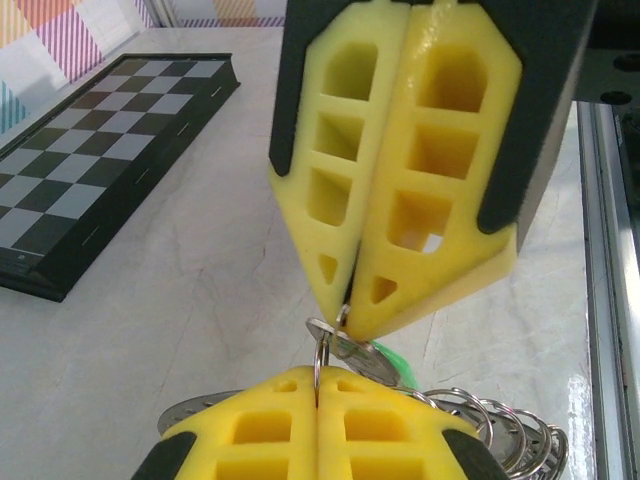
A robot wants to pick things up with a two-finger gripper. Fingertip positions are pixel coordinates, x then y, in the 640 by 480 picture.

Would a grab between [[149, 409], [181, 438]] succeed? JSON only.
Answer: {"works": true}

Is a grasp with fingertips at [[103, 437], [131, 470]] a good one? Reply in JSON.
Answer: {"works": false, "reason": "misses"}

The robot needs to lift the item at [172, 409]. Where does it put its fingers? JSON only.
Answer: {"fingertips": [[175, 393], [188, 426]]}

